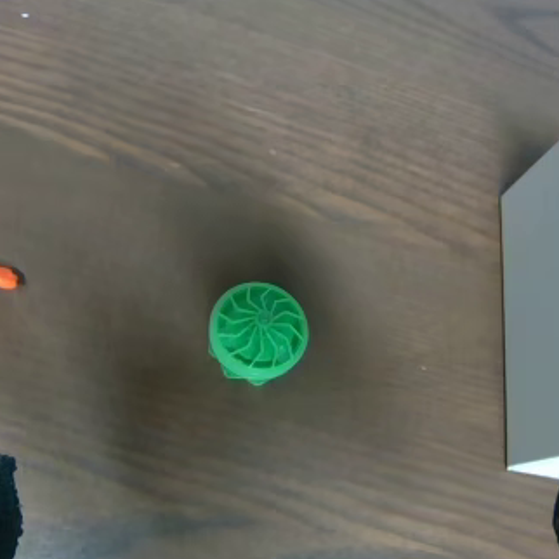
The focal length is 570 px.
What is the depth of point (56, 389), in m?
0.282
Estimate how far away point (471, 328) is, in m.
0.347
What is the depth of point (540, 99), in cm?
44.3
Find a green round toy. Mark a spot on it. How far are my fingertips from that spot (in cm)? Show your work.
Where the fingertips would meet: pixel (274, 487), depth: about 9.5 cm
Green round toy: pixel (259, 320), depth: about 29.0 cm
Ahead = object depth - fingertip depth = 29.0 - 9.5 = 19.5 cm
Right of the fingertips: about -1.0 cm
Down from the fingertips: about -1.7 cm
Total distance = sqrt(ahead^2 + right^2 + down^2) = sqrt(19.5^2 + (-1.0)^2 + (-1.7)^2) = 19.6 cm
